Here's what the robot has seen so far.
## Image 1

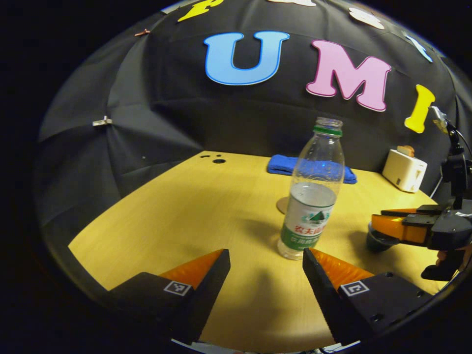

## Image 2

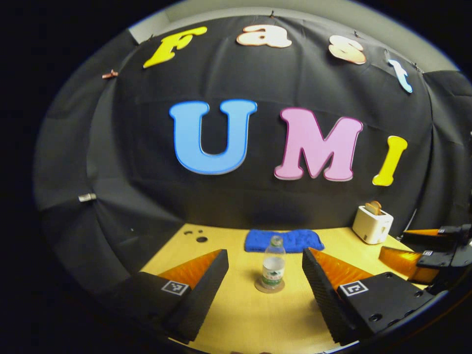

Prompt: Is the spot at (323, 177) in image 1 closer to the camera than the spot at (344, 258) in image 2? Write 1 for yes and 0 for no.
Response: 1

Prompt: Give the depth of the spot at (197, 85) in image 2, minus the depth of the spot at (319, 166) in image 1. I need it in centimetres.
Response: 36.7 centimeters

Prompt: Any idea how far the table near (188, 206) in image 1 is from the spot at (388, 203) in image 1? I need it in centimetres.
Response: approximately 54.5 centimeters

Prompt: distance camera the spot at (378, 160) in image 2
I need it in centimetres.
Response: approximately 49.9 centimeters

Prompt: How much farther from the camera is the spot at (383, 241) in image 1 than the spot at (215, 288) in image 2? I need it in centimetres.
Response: 5.2 centimeters

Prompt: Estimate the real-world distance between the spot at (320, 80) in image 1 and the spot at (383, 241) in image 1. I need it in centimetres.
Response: approximately 56.3 centimeters

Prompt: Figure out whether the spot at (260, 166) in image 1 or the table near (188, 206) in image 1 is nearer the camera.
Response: the table near (188, 206) in image 1

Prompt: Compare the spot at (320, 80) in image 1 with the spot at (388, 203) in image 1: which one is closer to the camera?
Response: the spot at (388, 203) in image 1

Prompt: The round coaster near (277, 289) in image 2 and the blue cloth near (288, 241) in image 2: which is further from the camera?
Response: the blue cloth

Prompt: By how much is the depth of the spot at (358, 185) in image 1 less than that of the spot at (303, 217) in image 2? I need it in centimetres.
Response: 22.8 centimeters

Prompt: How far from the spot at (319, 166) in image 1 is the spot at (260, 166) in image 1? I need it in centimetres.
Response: approximately 41.4 centimeters

